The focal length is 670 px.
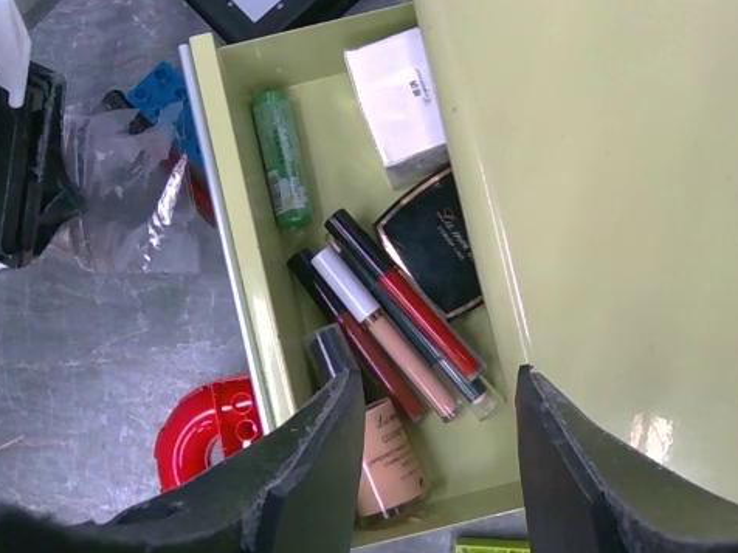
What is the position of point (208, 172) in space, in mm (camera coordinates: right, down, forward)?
(-70, -46, 310)

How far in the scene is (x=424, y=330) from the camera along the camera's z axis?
1.049ft

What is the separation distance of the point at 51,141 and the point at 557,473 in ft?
1.096

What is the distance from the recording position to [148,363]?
42.7 centimetres

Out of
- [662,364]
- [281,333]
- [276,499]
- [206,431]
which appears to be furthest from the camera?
[206,431]

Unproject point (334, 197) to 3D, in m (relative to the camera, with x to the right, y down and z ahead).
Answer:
(-0.017, -0.041, 0.356)

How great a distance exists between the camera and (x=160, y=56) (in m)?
0.453

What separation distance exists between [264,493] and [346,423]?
0.038m

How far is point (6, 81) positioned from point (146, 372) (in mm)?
184

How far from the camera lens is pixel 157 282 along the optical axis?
17.07 inches

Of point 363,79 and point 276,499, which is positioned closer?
point 276,499

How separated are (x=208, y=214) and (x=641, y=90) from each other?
0.898 feet

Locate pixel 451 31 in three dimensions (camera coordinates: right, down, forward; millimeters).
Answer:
(32, -93, 257)

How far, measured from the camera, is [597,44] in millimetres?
245

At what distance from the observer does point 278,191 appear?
34.2cm

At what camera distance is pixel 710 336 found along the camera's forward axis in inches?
8.96

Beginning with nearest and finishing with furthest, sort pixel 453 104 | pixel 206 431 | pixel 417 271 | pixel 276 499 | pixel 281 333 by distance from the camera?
pixel 276 499
pixel 453 104
pixel 281 333
pixel 417 271
pixel 206 431

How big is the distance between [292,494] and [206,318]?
36.0 centimetres

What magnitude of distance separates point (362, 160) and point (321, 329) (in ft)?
0.309

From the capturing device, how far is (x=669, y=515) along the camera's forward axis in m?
0.067

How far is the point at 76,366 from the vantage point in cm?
42.9

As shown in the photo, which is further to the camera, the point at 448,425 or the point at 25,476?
the point at 25,476

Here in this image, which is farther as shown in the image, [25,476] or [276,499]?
[25,476]
